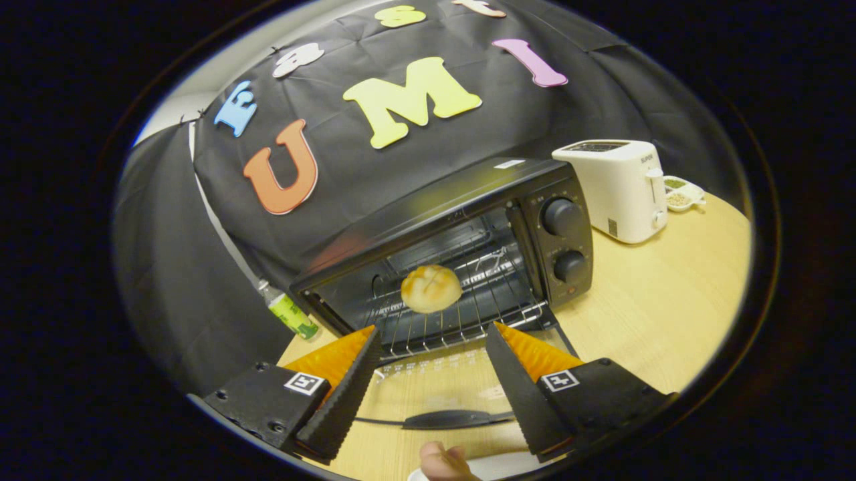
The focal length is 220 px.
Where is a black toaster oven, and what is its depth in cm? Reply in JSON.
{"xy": [479, 231], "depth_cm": 39.6}
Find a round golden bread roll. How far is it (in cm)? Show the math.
Position in the image: (432, 291)
Endpoints: (401, 295), (458, 281)
Apparent size = sqrt((458 - 401)^2 + (295 - 281)^2) = 59 px
Physical size ≈ 6.3 cm
Depth = focal length * physical size / apparent size = 220 * 6.3 / 59 = 23.5 cm
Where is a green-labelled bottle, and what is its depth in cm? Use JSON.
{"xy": [281, 304], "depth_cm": 37.5}
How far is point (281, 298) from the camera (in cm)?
37.9
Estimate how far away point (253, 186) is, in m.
0.549
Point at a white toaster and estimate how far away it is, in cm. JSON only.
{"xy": [610, 194], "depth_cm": 22.3}
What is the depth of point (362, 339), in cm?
12.4
